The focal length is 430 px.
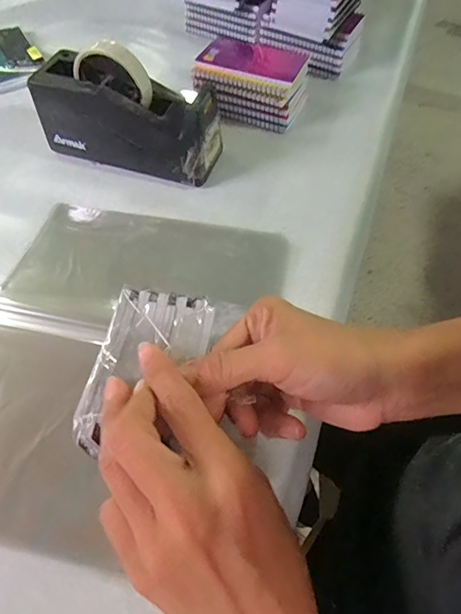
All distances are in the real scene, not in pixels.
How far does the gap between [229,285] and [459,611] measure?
1.039ft

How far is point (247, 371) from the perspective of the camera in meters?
0.21

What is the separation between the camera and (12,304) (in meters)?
0.39

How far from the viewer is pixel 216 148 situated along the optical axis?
0.49 meters

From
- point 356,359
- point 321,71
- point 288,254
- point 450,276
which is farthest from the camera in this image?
point 450,276

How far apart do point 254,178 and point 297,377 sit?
0.35 metres

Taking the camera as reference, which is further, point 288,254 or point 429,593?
point 288,254

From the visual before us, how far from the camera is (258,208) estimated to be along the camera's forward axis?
47.9 centimetres

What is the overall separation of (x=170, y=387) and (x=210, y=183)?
34.2 cm

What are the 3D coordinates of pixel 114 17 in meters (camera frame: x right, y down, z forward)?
(-0.205, -0.514, 0.744)

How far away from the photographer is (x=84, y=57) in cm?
43.4

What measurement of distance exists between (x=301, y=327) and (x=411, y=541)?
269 mm

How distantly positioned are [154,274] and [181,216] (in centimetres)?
8.2

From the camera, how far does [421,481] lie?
15.15 inches

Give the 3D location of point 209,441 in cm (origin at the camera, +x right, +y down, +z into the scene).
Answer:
(-0.9, 5.8, 18.4)

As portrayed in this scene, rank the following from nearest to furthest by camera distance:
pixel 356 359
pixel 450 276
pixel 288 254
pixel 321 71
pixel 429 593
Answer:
1. pixel 356 359
2. pixel 429 593
3. pixel 288 254
4. pixel 321 71
5. pixel 450 276

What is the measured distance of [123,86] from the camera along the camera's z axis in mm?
449

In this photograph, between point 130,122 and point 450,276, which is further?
point 450,276

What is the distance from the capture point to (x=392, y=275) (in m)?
1.45

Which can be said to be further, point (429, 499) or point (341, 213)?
point (341, 213)

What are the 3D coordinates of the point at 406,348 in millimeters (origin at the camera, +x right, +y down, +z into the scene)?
(88, 21, 217)

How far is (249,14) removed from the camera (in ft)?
2.06

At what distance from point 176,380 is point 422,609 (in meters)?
0.32
